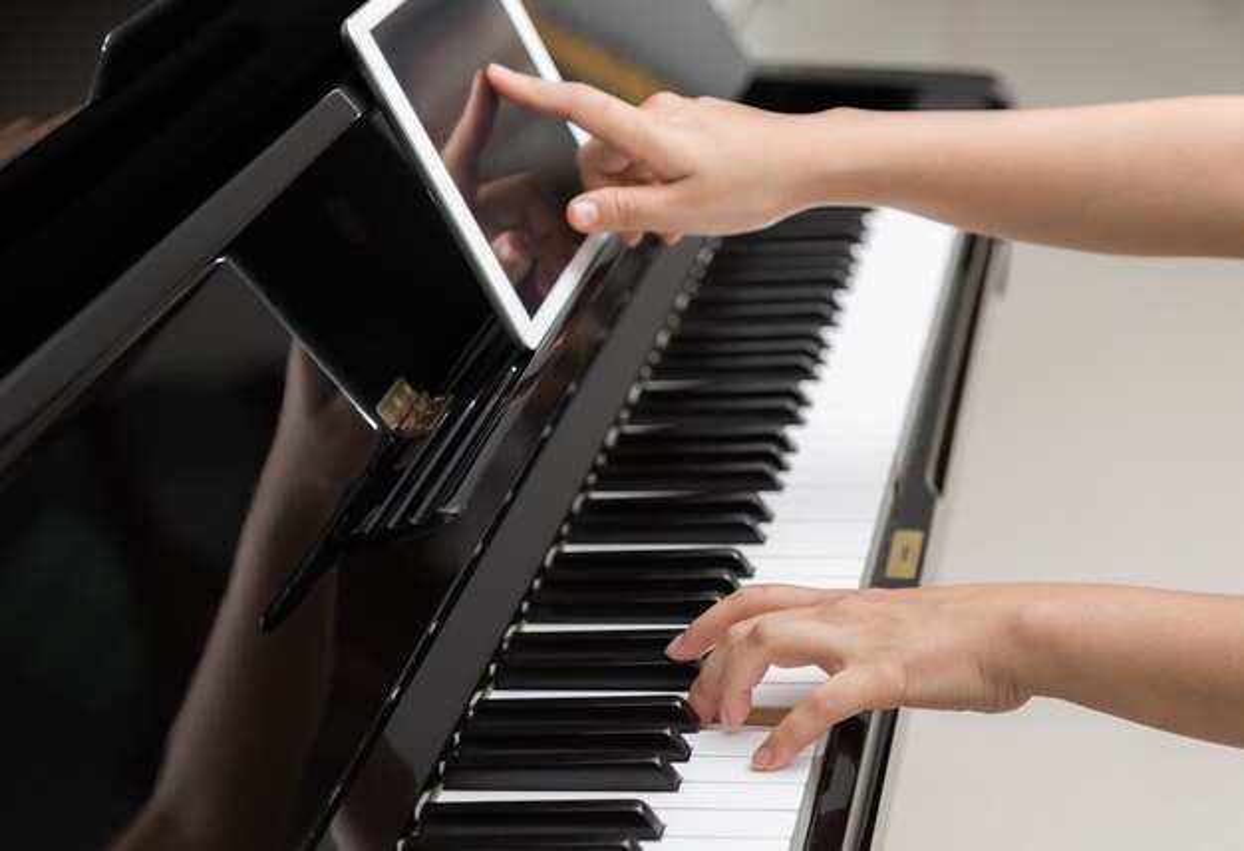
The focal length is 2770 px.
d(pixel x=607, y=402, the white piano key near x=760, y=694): 0.23 m
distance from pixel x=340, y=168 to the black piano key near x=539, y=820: 0.29 m
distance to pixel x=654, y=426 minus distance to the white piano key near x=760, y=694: 0.20 m
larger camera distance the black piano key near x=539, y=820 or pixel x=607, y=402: pixel x=607, y=402
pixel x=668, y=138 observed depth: 1.29 m
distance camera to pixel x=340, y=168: 1.16 m
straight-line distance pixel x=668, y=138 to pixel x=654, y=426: 0.14 m
